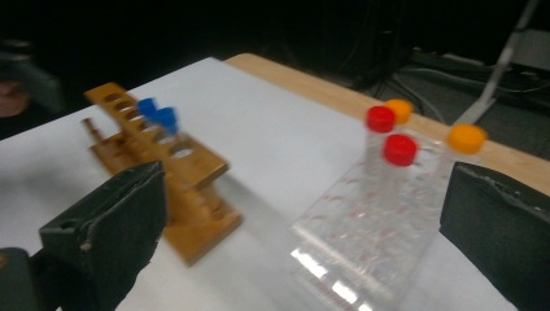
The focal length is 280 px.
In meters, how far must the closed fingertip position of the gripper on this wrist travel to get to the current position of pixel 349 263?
0.097

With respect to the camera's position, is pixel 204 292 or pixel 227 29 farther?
pixel 227 29

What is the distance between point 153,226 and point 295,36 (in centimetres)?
163.1

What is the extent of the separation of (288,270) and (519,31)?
1.541 metres

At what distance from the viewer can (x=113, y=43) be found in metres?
0.945

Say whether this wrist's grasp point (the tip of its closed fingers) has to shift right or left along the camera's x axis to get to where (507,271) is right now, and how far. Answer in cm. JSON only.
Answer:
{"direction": "right", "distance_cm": 4.6}

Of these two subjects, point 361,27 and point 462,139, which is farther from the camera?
point 361,27

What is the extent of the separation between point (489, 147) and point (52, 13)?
1.059 m

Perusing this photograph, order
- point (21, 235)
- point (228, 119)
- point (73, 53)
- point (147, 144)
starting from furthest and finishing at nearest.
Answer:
1. point (73, 53)
2. point (228, 119)
3. point (21, 235)
4. point (147, 144)

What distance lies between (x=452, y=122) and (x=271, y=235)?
4.744 ft

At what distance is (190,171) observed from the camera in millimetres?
229

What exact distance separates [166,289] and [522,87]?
2.011 meters

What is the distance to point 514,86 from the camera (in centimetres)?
155.6

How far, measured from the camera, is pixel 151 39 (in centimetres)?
106.1

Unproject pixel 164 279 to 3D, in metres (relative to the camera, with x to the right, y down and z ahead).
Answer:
(-0.099, 0.111, 0.251)

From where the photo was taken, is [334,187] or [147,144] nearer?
[334,187]

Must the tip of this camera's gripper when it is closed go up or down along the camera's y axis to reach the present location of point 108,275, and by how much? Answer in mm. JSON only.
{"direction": "down", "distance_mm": 19}

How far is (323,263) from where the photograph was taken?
20.0cm

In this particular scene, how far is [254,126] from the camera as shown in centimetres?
41.7

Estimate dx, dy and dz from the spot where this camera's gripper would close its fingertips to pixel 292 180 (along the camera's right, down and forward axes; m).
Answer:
(0.012, 0.024, 0.217)

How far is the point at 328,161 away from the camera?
1.150 ft

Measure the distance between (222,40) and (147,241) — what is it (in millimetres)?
1451

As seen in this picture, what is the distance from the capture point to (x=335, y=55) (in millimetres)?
1529

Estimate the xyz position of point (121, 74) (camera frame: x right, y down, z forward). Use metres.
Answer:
(-0.549, -0.289, 1.005)

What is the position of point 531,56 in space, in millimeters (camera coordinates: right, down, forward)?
(1153, -444, 1261)

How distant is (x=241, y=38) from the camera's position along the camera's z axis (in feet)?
4.903

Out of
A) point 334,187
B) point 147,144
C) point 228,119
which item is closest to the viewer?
point 334,187
